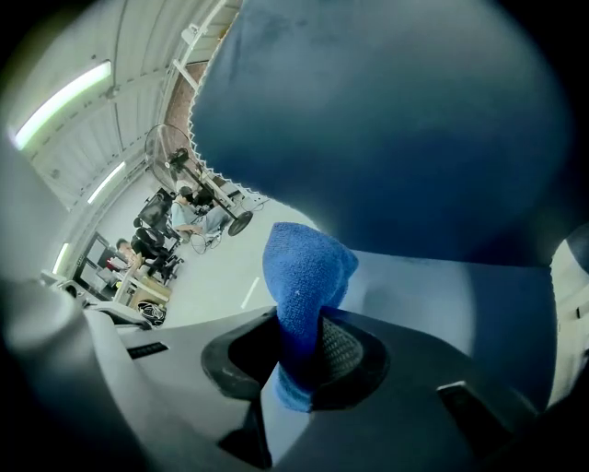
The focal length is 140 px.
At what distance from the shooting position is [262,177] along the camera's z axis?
149 millimetres

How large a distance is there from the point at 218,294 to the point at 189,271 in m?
1.189

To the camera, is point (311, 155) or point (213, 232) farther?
point (213, 232)

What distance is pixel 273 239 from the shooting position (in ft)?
0.355

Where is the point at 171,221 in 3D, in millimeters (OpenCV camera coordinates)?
(-1668, -202, 1498)

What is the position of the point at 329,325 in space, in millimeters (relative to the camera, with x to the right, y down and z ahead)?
(21, 56, 77)

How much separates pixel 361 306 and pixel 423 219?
0.124 meters

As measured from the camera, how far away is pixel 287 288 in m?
0.090

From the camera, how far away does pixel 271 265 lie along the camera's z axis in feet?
0.337

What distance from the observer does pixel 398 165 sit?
9.0 cm

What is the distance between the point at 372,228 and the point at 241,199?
267.4 cm

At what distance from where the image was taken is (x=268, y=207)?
1613mm

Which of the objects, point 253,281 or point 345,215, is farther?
point 253,281

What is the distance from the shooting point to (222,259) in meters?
1.449

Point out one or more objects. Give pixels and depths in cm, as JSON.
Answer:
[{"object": "cloth", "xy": [305, 277], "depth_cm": 9.2}]

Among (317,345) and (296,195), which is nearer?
(317,345)

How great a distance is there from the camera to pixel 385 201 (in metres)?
0.120

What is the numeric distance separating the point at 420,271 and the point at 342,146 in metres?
0.171
